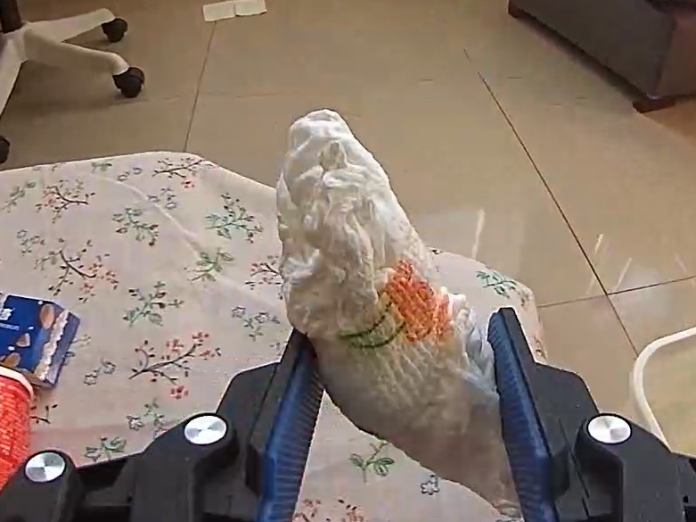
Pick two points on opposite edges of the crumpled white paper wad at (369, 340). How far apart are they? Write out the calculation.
Actual size ~ 3.1 cm
Edges: (321, 371), (448, 291)
Apparent size = sqrt((448 - 321)**2 + (371 - 291)**2) = 150 px
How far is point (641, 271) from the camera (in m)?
0.740
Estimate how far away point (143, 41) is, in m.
1.203
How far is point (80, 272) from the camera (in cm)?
34.7
